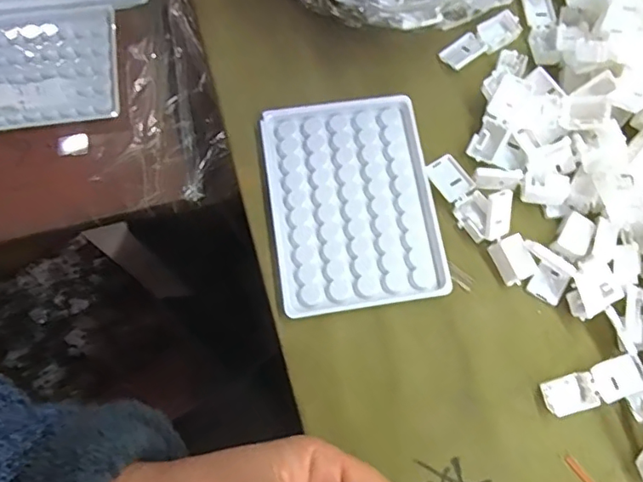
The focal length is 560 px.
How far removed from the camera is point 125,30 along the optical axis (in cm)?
41.7

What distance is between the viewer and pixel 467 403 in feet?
0.977

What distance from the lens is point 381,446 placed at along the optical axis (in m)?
0.293

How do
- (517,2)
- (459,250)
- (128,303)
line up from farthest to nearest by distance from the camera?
(128,303), (517,2), (459,250)

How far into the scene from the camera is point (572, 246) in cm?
31.2

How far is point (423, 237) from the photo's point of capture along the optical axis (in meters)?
0.322

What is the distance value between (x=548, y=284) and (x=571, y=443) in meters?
0.087

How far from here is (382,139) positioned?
344 mm

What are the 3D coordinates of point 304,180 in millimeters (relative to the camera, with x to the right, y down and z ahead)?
(-9, -36, 337)

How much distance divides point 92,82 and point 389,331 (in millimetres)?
267

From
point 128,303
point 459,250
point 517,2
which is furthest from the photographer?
point 128,303

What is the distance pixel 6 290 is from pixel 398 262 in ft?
2.880

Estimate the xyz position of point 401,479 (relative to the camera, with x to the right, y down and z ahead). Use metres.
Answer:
(0.042, 0.124, 0.288)

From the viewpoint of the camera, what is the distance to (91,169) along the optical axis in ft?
1.289

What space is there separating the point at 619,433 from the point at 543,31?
0.842ft

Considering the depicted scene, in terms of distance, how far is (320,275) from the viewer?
318mm

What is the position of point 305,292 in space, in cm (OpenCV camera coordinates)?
(-0.8, 2.9, 31.5)

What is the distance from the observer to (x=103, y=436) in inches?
10.00

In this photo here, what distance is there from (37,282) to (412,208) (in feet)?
2.818

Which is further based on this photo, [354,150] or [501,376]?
[354,150]

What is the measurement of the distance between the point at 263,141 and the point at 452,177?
11.6cm

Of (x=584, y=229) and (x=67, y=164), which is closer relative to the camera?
(x=584, y=229)

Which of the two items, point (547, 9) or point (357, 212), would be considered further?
point (547, 9)
